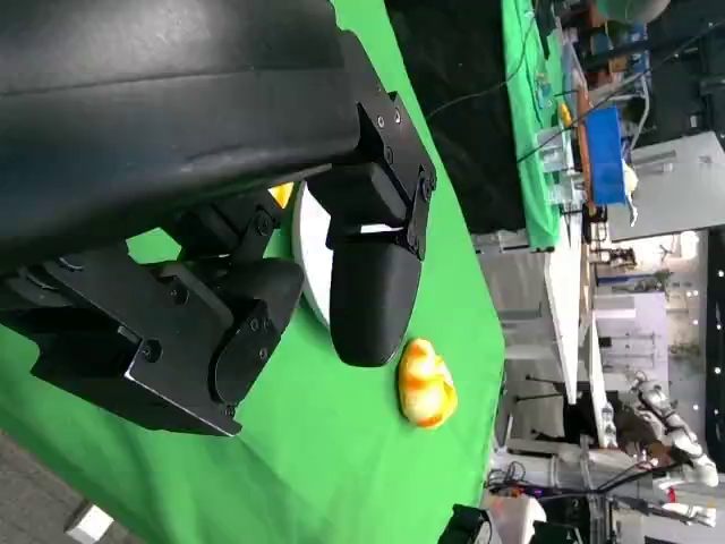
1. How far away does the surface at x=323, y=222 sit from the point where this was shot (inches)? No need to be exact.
16 inches
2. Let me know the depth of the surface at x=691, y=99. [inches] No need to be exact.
82 inches
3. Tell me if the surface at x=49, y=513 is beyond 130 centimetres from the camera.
no
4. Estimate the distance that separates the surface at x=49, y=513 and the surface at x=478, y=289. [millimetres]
959 millimetres
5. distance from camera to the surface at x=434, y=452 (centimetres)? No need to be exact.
58 centimetres
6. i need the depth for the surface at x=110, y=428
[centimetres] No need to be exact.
23 centimetres
